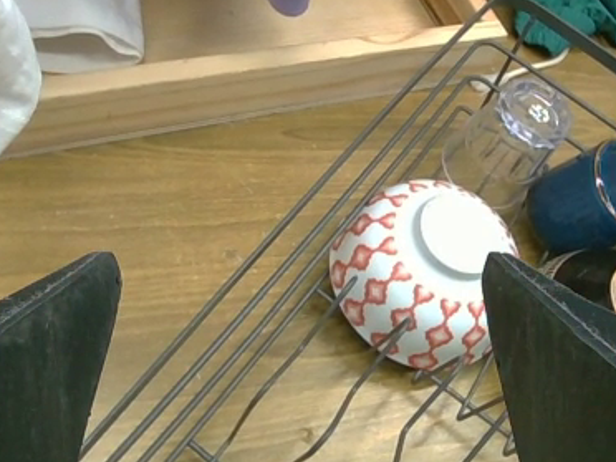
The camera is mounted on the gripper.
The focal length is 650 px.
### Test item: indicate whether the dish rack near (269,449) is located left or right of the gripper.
left

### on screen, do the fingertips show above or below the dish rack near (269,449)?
above

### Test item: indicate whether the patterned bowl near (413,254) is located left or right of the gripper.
right

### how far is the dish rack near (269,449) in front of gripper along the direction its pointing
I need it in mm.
32 millimetres

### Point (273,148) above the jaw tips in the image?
yes

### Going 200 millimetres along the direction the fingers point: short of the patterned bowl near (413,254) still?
no

